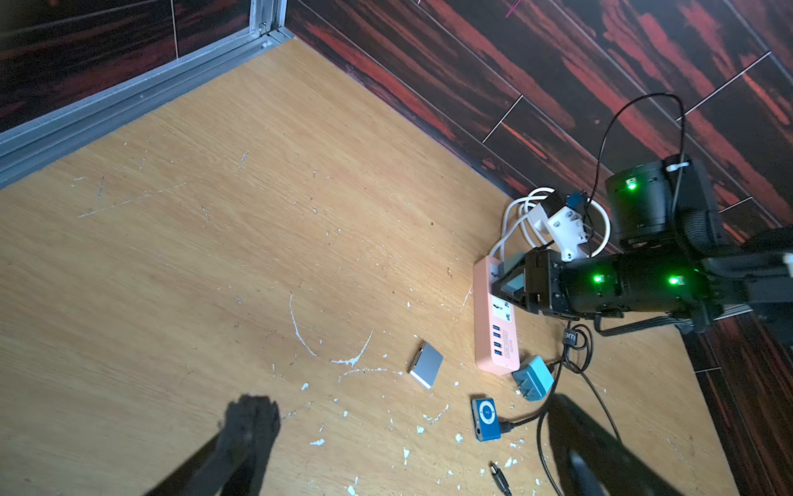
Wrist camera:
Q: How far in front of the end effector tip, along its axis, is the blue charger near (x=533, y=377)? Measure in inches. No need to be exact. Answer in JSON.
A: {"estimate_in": 8}
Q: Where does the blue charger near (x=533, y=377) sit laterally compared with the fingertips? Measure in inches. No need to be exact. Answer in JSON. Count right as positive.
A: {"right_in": 6}
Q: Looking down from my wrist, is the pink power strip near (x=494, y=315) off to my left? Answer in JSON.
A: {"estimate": false}
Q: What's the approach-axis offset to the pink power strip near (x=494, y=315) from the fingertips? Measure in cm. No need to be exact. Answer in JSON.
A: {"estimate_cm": 24}
